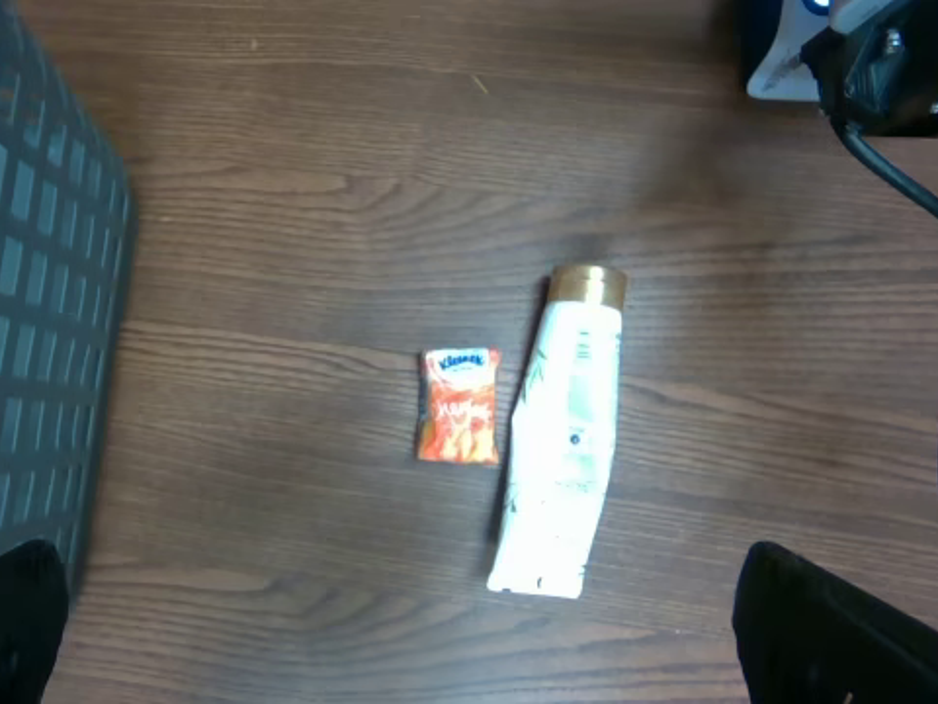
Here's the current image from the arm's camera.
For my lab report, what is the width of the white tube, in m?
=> about 0.062 meters
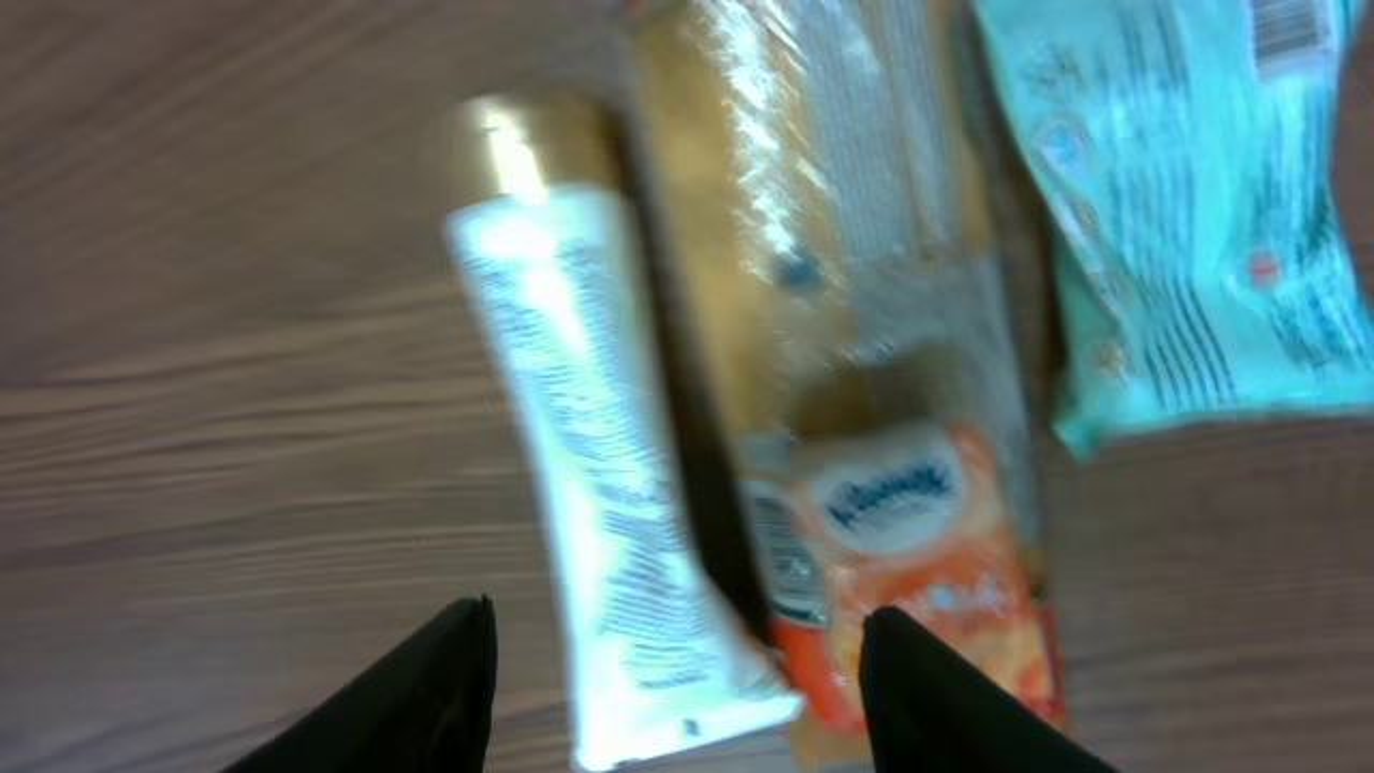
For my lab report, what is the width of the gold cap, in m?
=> about 0.024 meters
